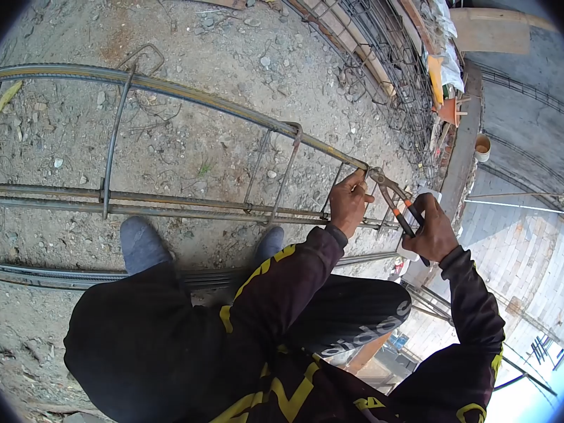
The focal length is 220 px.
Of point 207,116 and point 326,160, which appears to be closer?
point 207,116

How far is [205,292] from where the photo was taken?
0.565 metres

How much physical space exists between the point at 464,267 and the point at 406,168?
3.811ft

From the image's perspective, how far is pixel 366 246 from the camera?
1200 millimetres

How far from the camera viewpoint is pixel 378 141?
0.912 metres

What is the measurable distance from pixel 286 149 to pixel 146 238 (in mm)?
436

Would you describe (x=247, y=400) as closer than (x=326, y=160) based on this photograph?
Yes

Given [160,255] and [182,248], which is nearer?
[160,255]

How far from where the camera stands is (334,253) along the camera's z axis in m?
0.341

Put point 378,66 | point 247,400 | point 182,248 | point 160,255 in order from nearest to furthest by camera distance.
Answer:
point 247,400
point 160,255
point 182,248
point 378,66

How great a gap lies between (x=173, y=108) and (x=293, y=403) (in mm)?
520

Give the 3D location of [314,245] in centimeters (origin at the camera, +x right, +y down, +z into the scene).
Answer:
(5.2, 5.4, 33.8)

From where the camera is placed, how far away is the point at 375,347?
2.151 metres

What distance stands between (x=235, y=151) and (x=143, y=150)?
22.2 centimetres

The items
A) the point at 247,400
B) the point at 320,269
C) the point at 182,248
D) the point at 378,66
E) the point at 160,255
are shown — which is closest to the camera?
the point at 247,400

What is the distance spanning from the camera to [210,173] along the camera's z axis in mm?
478

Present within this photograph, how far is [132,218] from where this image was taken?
350mm

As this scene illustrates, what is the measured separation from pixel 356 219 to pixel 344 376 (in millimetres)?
253

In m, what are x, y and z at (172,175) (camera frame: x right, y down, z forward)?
(-0.234, -0.078, 0.419)

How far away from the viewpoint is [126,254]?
1.181 ft

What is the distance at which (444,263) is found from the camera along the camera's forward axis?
287 millimetres

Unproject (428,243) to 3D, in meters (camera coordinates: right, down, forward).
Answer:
(0.253, 0.054, 0.309)

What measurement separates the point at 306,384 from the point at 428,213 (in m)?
0.327
